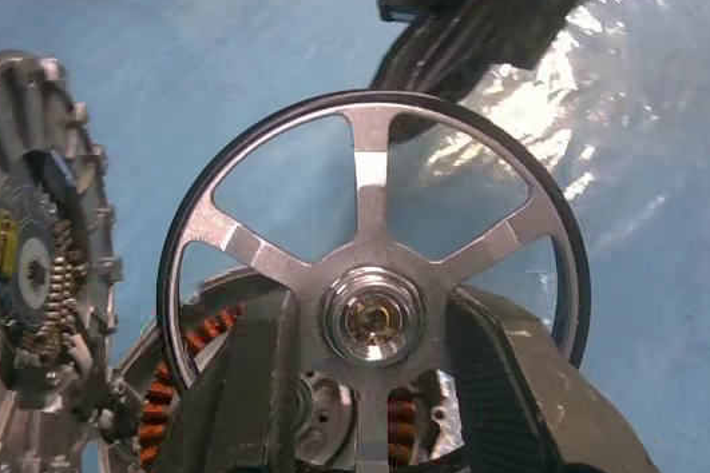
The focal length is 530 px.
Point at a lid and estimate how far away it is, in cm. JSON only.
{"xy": [15, 321], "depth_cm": 10.4}
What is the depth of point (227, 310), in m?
0.164
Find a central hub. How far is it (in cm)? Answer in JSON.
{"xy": [372, 314], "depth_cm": 9.5}
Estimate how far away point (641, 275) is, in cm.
19.3
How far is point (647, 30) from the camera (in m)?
0.304
